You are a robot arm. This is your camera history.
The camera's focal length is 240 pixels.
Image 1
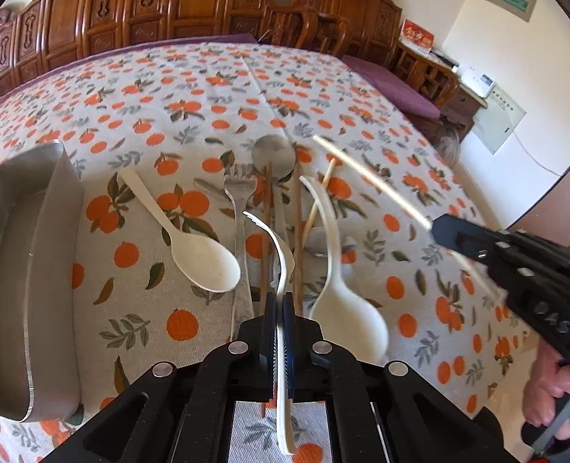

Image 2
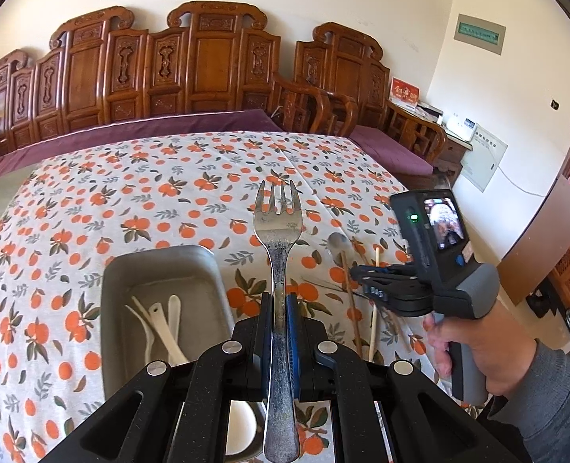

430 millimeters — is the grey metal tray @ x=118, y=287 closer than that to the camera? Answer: Yes.
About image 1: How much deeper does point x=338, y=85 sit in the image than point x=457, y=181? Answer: 84 millimeters.
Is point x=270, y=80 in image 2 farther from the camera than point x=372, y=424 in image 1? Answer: Yes.
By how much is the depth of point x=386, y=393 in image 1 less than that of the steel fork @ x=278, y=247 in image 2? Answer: 79 millimeters.
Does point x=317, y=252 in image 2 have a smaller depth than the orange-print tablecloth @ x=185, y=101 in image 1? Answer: No.
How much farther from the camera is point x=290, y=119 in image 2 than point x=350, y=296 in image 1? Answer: 835 millimeters.
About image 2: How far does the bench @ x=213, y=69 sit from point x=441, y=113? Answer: 1668 millimeters.
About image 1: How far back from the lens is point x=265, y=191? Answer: 208 millimeters.
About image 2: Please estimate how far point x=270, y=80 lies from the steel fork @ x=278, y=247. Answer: 1286 millimeters.
